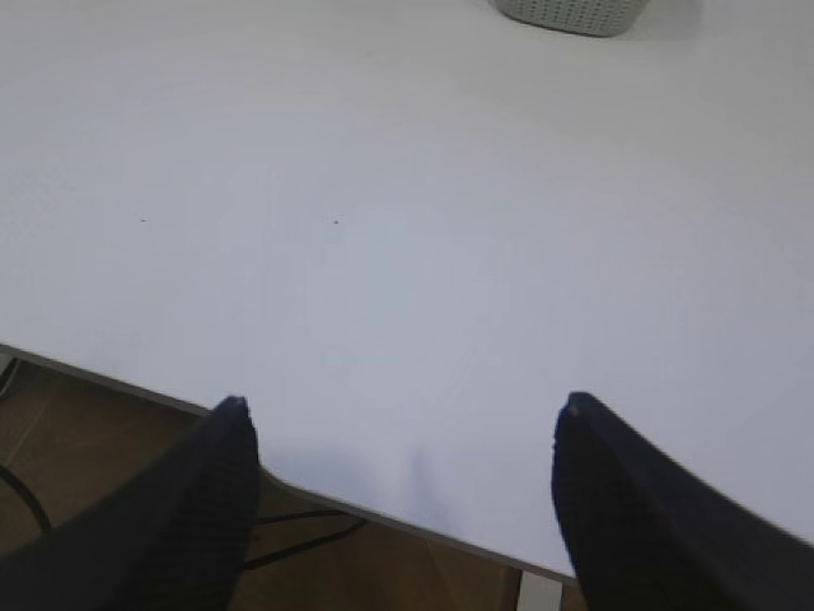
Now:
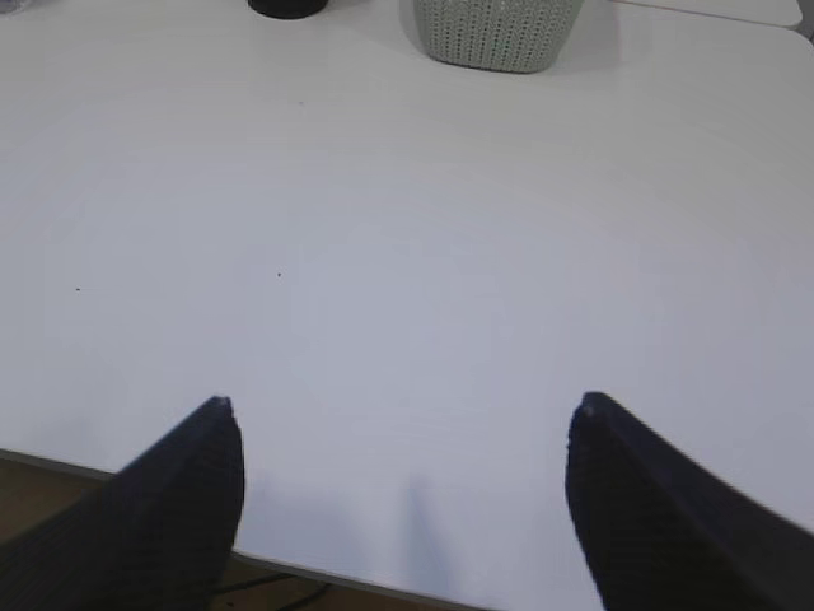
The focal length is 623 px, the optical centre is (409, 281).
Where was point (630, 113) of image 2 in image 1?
[706, 87]
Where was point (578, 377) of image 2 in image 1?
[624, 349]
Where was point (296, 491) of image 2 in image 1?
[337, 429]
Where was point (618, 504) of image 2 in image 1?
on the gripper
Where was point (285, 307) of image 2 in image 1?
[338, 253]
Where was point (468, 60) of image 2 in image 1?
[542, 19]
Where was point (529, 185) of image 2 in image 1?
[593, 152]
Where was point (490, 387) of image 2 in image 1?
[534, 350]
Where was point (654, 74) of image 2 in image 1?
[735, 48]
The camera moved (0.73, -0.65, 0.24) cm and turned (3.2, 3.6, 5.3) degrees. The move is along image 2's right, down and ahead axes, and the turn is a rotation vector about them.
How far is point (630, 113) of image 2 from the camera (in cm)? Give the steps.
Match in image 1: (706, 87)
Lens distortion: small
Without the rotation = (706, 87) rotated by (-3.2, -3.6, -5.3) degrees = (638, 105)
Shift in x = 638 - 630 = 8 px, too small to triangulate
Depth ≈ 53.1 cm
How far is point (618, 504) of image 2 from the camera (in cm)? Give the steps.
Match in image 1: it moves with the camera, so can't triangulate
Depth ≈ 9.6 cm
